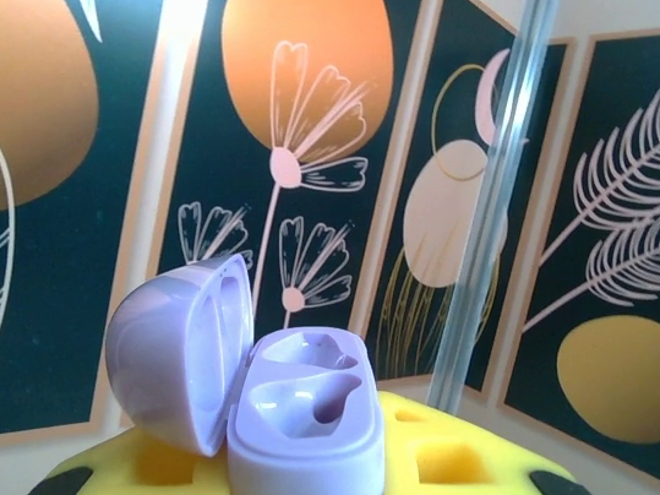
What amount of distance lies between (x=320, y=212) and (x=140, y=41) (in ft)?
0.963

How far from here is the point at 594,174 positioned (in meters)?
0.767

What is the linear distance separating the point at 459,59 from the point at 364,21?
0.213 metres

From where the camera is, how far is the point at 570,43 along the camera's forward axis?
80.8 centimetres

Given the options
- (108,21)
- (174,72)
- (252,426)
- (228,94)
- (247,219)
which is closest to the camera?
(252,426)

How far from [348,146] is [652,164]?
0.445 m

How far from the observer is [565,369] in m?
0.776

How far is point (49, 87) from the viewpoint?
0.395m

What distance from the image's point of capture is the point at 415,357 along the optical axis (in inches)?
33.43

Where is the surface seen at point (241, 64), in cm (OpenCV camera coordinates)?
(-9.5, -19.6, 51.1)

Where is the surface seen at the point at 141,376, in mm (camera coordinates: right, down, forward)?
(-23, 16, 59)

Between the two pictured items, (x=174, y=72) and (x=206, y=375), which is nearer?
(x=206, y=375)

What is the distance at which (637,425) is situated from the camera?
0.701 m

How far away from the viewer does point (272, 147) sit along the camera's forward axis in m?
0.560

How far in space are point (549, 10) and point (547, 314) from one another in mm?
510

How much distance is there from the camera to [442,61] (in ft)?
2.390

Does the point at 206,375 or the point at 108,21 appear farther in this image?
the point at 108,21
